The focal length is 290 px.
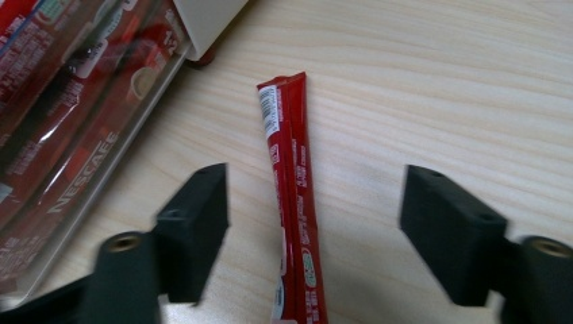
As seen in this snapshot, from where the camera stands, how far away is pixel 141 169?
144 millimetres

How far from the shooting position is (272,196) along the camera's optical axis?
13.3 centimetres

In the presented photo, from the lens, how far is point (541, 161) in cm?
13.1

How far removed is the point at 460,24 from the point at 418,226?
143 millimetres

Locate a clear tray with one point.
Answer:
(83, 135)

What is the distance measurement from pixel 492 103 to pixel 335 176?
0.291 ft

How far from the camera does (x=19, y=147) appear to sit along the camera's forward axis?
0.094 metres

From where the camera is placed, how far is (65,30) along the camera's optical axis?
0.092 m

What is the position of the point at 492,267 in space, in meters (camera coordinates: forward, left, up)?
(0.067, -0.048, -0.025)

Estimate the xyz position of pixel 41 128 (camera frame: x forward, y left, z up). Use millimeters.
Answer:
(97, 82, 11)

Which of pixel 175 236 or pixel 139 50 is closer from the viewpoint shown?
pixel 175 236

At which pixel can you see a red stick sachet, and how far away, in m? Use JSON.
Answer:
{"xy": [293, 203], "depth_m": 0.124}

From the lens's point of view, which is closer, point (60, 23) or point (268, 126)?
point (60, 23)

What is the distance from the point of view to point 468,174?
0.131 meters

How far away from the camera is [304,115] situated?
146mm

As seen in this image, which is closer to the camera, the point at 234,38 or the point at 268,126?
the point at 268,126

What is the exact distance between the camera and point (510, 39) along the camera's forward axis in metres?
0.162

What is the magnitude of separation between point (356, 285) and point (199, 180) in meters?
0.075

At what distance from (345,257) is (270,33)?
0.134m
